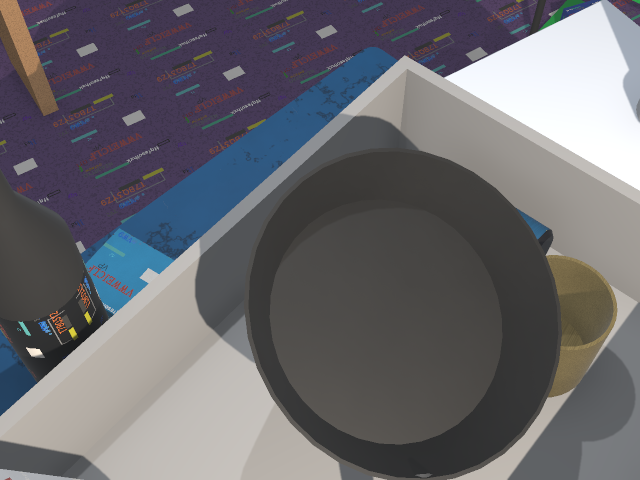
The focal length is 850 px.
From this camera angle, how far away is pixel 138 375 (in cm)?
69.1

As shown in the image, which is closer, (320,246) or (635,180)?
(320,246)

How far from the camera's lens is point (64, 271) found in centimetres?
58.3

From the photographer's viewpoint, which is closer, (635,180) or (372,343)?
(372,343)

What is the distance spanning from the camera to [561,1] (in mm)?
2212

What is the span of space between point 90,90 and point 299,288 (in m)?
1.575

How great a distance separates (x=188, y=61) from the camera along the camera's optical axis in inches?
82.59

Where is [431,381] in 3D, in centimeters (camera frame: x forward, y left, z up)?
(63.0, -8.3, -10.5)

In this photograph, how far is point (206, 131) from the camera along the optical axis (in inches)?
77.58

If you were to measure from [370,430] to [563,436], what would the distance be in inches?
7.52

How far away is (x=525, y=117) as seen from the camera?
2.948 feet

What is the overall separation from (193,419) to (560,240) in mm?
370

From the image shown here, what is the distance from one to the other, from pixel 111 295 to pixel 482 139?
36.1cm

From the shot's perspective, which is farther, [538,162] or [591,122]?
[591,122]

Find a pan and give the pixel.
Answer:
(402, 315)

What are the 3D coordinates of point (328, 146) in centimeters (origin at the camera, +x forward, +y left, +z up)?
(73.2, -0.7, 8.1)

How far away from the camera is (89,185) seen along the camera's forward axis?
6.183 ft

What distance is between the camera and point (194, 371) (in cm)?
73.3
